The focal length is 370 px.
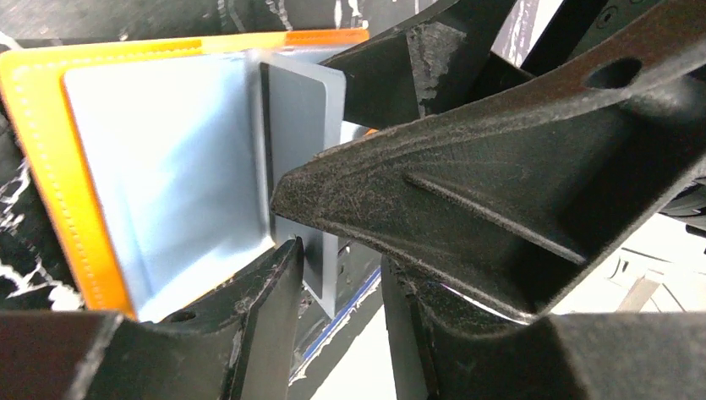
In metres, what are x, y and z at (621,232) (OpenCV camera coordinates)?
(0.063, 0.008, 0.086)

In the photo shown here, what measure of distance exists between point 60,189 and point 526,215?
12.8 cm

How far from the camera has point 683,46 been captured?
0.067 meters

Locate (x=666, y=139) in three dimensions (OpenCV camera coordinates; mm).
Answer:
(69, -13, 81)

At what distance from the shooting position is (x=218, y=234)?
147 mm

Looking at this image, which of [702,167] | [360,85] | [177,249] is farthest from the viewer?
[360,85]

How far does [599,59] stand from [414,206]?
0.168ft

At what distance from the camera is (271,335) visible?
0.089 metres

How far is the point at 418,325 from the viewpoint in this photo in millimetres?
74

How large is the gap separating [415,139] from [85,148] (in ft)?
0.299

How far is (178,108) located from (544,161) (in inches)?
4.32

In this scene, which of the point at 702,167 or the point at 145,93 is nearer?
the point at 702,167

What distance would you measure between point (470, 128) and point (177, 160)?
0.314 ft

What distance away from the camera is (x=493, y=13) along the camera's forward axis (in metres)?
0.151

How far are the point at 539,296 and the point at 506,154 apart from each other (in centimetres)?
4.3

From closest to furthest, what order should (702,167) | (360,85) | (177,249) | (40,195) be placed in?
1. (702,167)
2. (40,195)
3. (177,249)
4. (360,85)

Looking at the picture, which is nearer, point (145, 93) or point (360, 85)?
point (145, 93)

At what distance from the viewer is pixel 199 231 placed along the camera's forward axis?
140mm

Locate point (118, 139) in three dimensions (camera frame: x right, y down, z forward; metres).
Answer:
(-0.070, -0.018, 0.107)

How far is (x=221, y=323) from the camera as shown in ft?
0.218

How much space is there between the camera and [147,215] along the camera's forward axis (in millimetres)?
121

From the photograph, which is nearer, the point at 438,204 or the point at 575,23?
the point at 438,204

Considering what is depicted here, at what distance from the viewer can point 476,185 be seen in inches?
3.69
